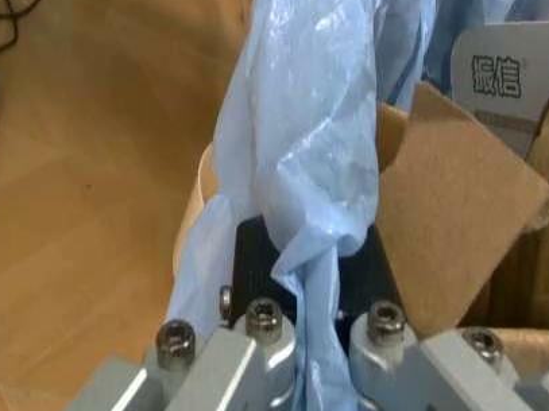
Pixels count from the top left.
When you look at this photo, can you tell me which of the two, the surface at (132, 24) or the surface at (8, 328), is positioned farther away from the camera that took it?
the surface at (132, 24)
What is the direct line distance between the surface at (132, 24) and the surface at (70, 105)?
12.1in
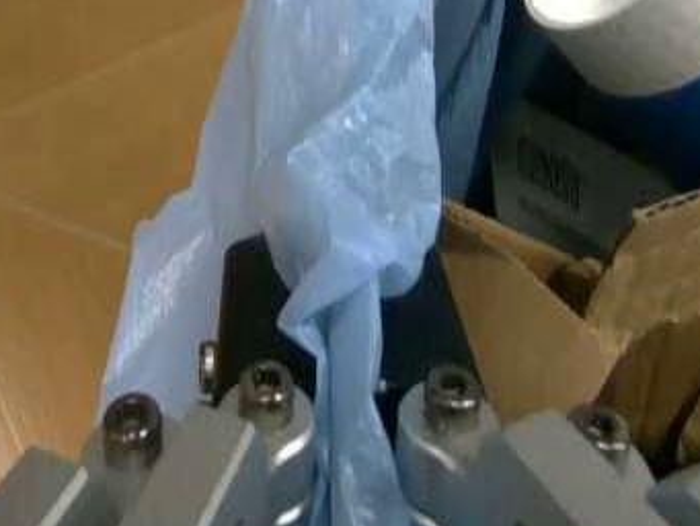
What is the direct line distance between the surface at (120, 151) and the surface at (159, 95)?
1.8in
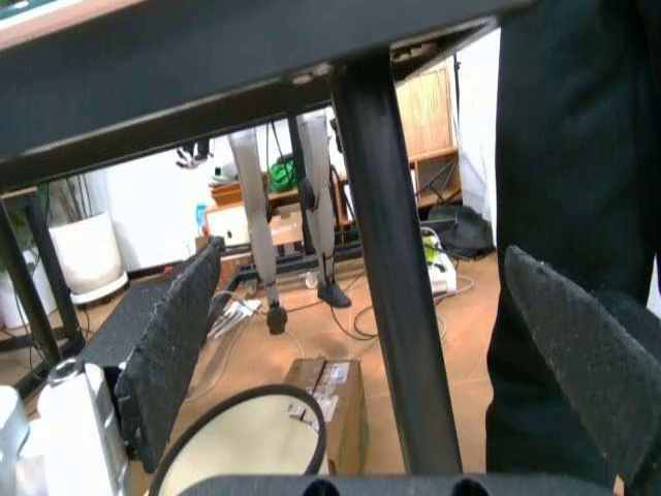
What is the direct line distance between the surface at (630, 275) and the surface at (652, 63)?
6.7in
